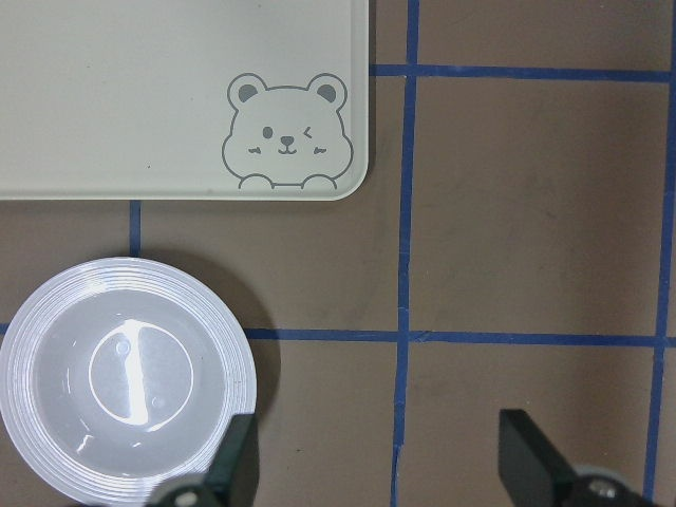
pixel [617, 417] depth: 0.455 m
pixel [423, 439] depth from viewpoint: 0.457 m
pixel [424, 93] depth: 0.432 m
